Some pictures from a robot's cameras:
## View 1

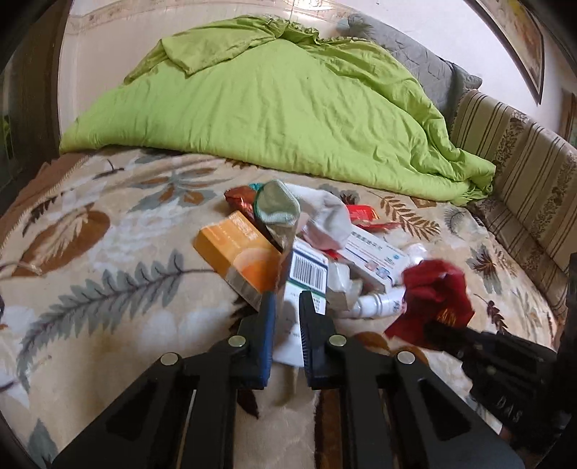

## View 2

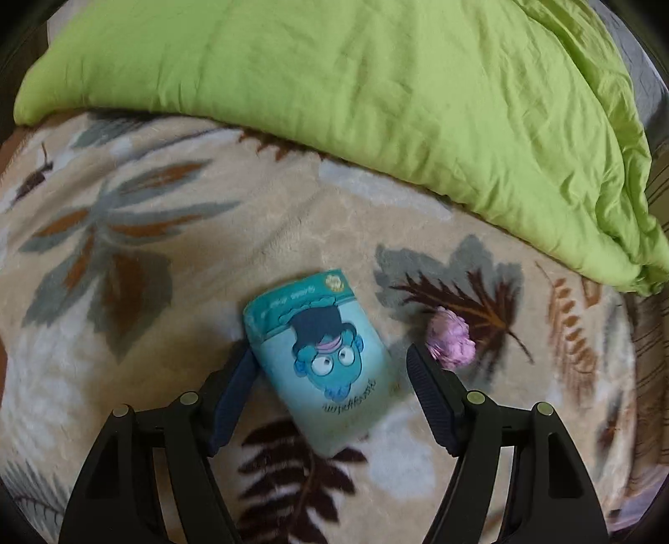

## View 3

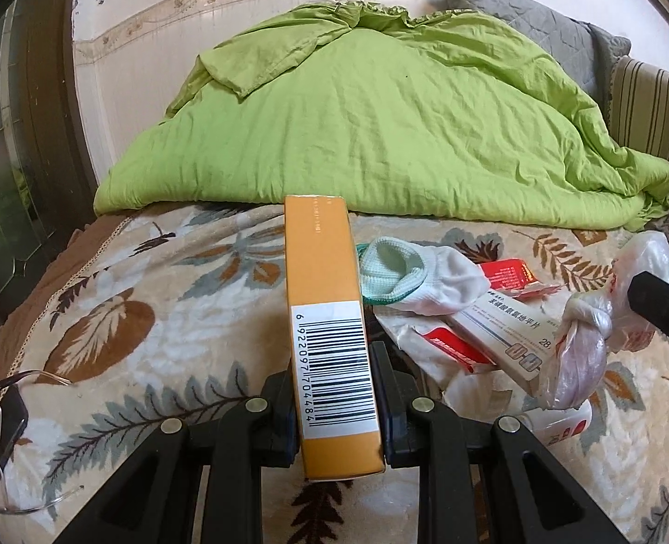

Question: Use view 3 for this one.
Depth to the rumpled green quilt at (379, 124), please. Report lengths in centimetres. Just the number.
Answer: 37.8

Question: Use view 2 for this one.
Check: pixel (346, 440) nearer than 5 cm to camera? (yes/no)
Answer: no

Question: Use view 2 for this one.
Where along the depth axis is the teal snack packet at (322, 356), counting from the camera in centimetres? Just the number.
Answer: 9.7

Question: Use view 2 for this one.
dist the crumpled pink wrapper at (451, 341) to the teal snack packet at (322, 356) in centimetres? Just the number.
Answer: 7.5

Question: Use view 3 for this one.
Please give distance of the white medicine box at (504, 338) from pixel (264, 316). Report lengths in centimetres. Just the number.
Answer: 18.1

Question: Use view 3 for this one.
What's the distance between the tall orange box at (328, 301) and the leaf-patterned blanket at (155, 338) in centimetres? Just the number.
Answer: 20.8

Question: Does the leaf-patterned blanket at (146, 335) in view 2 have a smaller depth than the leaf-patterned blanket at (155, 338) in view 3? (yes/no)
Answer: yes

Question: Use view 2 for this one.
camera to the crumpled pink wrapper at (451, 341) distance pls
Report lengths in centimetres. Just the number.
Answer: 12.6

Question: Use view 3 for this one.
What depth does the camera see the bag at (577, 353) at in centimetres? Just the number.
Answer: 8.0

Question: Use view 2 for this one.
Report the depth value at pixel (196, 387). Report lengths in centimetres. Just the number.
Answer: 10.1

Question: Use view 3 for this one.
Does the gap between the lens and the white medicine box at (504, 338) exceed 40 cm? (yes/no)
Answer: no

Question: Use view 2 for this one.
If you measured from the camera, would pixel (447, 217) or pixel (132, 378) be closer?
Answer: pixel (132, 378)

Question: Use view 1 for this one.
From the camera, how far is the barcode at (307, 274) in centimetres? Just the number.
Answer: 15.5

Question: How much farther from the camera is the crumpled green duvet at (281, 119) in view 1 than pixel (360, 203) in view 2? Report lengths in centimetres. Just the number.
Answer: 22.9

